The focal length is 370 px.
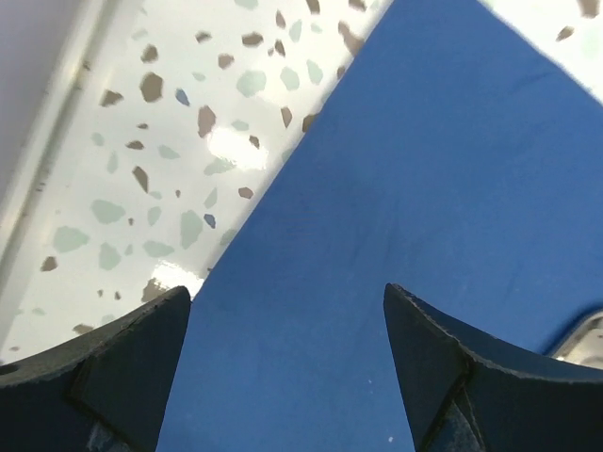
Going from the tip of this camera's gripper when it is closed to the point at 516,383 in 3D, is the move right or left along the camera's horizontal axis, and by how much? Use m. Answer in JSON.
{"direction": "right", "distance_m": 0.042}

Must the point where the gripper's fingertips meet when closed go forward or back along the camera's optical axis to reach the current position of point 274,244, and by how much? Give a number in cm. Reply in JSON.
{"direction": "forward", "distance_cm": 11.7}

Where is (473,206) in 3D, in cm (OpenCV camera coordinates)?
(12.4, -1.7, 27.3)

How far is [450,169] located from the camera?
26.8cm

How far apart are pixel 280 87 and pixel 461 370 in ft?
0.72

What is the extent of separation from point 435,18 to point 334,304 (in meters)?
0.21

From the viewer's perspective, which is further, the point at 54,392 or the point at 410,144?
the point at 410,144

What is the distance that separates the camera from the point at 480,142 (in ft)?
0.88

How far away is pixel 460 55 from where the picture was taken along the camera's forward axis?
25.7 cm

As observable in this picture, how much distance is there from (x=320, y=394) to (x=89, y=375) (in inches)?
9.31

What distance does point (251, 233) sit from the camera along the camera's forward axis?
10.35 inches

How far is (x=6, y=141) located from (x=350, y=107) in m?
0.23

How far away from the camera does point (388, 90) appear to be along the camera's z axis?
0.26 m

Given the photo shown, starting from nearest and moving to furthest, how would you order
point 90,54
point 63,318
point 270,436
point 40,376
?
point 40,376
point 90,54
point 63,318
point 270,436

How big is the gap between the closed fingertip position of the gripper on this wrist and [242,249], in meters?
0.12

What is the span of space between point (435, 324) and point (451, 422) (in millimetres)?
24

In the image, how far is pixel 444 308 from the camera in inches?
11.12

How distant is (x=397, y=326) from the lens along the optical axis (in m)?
0.13

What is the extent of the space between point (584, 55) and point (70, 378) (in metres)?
0.35

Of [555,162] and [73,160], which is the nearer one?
[73,160]

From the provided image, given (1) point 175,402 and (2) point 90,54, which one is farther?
(1) point 175,402

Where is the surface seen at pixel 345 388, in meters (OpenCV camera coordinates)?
(0.029, 0.124, 0.285)

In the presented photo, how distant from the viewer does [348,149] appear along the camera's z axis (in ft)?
0.85

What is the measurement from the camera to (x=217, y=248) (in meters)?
0.26

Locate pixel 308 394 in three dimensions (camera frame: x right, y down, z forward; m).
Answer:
(0.001, 0.128, 0.284)

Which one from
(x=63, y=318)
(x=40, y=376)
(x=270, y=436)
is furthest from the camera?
(x=270, y=436)

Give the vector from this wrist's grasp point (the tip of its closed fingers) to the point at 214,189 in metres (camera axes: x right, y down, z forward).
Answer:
(-0.057, -0.052, 0.109)
